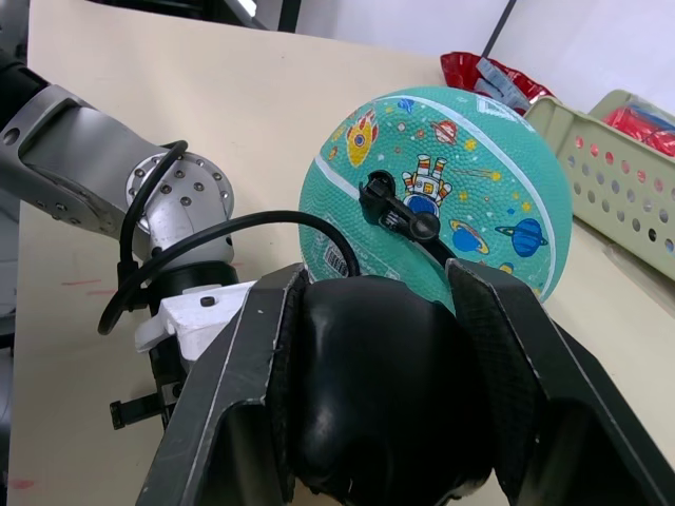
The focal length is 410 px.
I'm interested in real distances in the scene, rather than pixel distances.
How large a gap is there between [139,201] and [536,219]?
0.203 meters

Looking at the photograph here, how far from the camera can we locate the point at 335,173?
231mm

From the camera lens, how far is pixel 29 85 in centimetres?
20.3

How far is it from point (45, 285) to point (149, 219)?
11.7 cm

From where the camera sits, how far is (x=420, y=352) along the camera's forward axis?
0.075m

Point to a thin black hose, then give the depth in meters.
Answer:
[242, 226], 0.196 meters

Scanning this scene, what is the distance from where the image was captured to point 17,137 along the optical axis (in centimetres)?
19.6

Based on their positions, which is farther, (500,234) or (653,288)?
(653,288)

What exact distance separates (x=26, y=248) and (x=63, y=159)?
0.397ft

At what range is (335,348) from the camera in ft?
0.241

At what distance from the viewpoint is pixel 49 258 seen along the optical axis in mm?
283

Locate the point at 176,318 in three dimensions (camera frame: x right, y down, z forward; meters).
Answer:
(-0.066, 0.027, 0.162)

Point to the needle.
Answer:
[392,211]

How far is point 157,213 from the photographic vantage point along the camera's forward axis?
21.7 cm

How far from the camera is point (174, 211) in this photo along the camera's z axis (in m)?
0.219

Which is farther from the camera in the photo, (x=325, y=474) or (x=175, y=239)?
(x=175, y=239)

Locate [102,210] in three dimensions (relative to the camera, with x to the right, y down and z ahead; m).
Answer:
(-0.128, -0.021, 0.217)

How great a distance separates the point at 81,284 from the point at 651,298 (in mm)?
531

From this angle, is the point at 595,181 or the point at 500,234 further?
the point at 595,181
